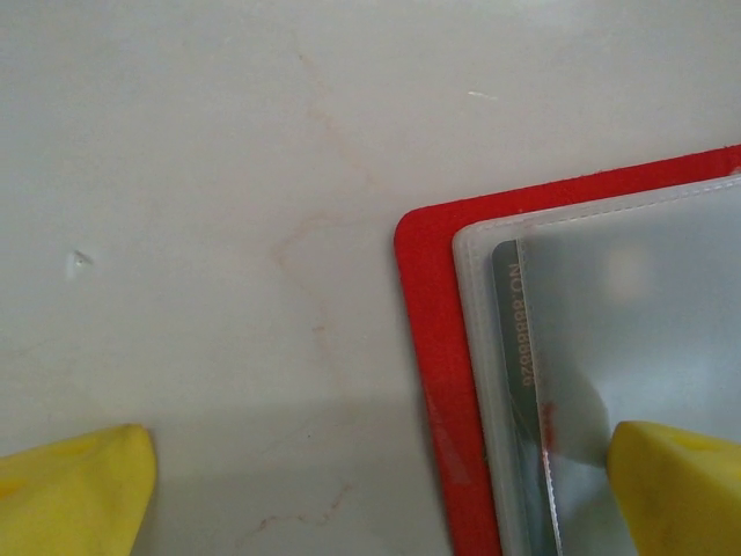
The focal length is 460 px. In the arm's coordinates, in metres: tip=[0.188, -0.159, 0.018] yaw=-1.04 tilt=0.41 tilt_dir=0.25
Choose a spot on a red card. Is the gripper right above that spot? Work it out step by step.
Red card: at (425, 232)
Where the gripper would land: (376, 438)
Offset right in the picture ≈ 0.011 m
Offset up in the picture ≈ 0.044 m
Picture right, in the arm's axes = (cos(yaw), sin(yaw)) = (cos(-1.04), sin(-1.04)) = (0.506, -0.862)
Picture up, in the arm's axes = (-sin(yaw), cos(yaw)) = (0.862, 0.506)
Move = offset right * picture right + offset up * picture up = 0.011 * (0.506, -0.862) + 0.044 * (0.862, 0.506) = (0.043, 0.013) m
New position = tip + move = (0.188, -0.159) + (0.043, 0.013) = (0.231, -0.146) m
Length of the move = sqrt(0.043^2 + 0.013^2) = 0.045 m
Lined up (within 0.02 m)? 0.045 >= 0.02, so no
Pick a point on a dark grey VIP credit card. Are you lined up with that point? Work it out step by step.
Dark grey VIP credit card: at (505, 257)
Where the gripper would land: (376, 438)
Offset right in the picture ≈ 0.027 m
Offset up in the picture ≈ 0.039 m
Picture right, in the arm's axes = (cos(yaw), sin(yaw)) = (cos(-1.04), sin(-1.04)) = (0.506, -0.862)
Picture up, in the arm's axes = (-sin(yaw), cos(yaw)) = (0.862, 0.506)
Move = offset right * picture right + offset up * picture up = 0.027 * (0.506, -0.862) + 0.039 * (0.862, 0.506) = (0.047, -0.004) m
New position = tip + move = (0.188, -0.159) + (0.047, -0.004) = (0.235, -0.163) m
Length of the move = sqrt(0.047^2 + (-0.004)^2) = 0.047 m
Lined up (within 0.02 m)? 0.047 >= 0.02, so no
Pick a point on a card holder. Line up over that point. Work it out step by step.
Card holder: at (629, 278)
Where the gripper would land: (376, 438)
Offset right in the picture ≈ 0.054 m
Offset up in the picture ≈ 0.033 m
Picture right, in the arm's axes = (cos(yaw), sin(yaw)) = (cos(-1.04), sin(-1.04)) = (0.506, -0.862)
Picture up, in the arm's axes = (-sin(yaw), cos(yaw)) = (0.862, 0.506)
Move = offset right * picture right + offset up * picture up = 0.054 * (0.506, -0.862) + 0.033 * (0.862, 0.506) = (0.056, -0.030) m
New position = tip + move = (0.188, -0.159) + (0.056, -0.030) = (0.244, -0.189) m
Length of the move = sqrt(0.056^2 + (-0.030)^2) = 0.064 m
Lined up before moving (within 0.02 m)? 0.064 >= 0.02, so no
